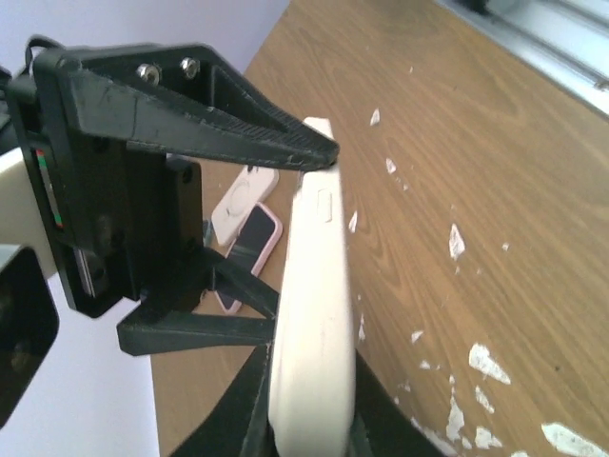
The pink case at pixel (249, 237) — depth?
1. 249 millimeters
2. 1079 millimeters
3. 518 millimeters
3.
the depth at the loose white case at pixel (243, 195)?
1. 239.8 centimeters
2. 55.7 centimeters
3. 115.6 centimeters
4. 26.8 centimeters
2.
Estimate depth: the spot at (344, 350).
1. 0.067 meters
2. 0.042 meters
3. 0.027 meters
1.
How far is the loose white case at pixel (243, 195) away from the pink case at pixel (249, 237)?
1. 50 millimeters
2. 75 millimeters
2.
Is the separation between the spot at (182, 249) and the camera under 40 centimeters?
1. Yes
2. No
1.
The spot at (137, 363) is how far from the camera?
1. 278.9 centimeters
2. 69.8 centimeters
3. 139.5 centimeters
2.
